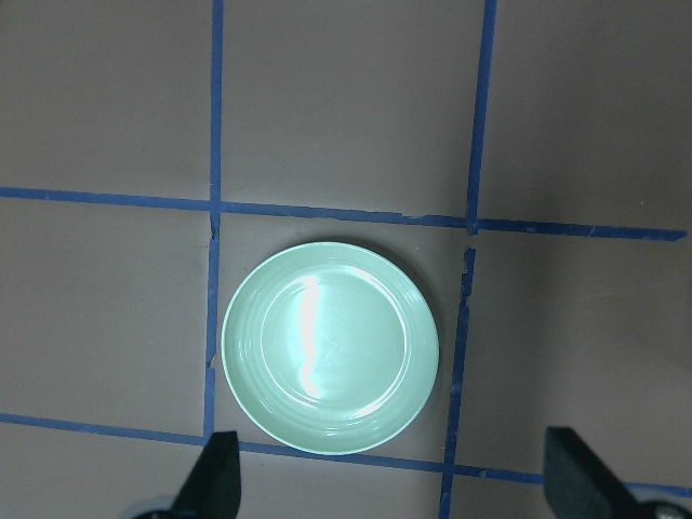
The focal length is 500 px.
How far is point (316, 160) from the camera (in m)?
0.463
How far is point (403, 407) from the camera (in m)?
0.474
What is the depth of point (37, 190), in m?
0.494
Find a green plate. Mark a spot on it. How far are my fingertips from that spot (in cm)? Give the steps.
Where the fingertips would meet: pixel (387, 440), depth ≈ 16.0 cm
Green plate: pixel (331, 346), depth ≈ 48.2 cm
Ahead = object depth - fingertip depth = 48.2 - 16.0 = 32.2 cm
Right of the fingertips ≈ -3.0 cm
Down from the fingertips ≈ 2.6 cm
Distance = sqrt(ahead^2 + right^2 + down^2) = sqrt(32.2^2 + (-3.0)^2 + 2.6^2) = 32.4 cm
